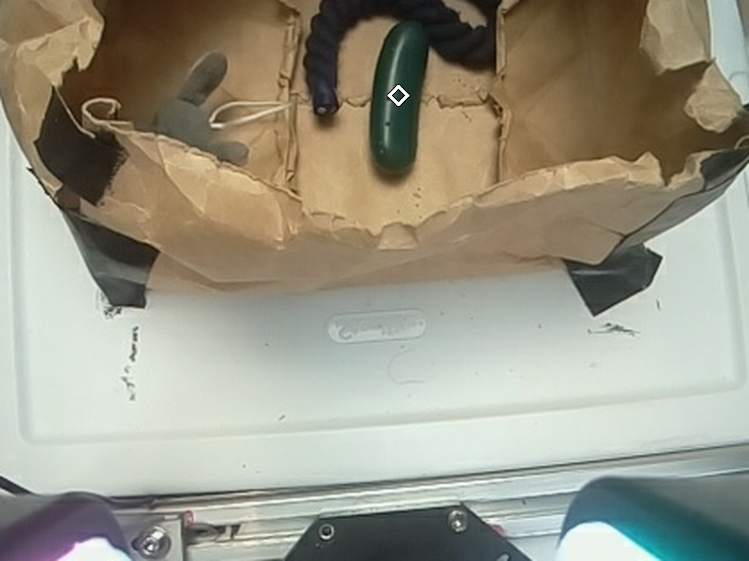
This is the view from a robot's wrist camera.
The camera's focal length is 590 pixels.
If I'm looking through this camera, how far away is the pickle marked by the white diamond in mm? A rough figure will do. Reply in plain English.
Around 277 millimeters.

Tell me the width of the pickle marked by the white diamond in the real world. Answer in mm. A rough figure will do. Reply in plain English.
Looks like 23 millimeters.

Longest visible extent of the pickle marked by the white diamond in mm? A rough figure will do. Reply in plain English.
Maybe 75 millimeters.

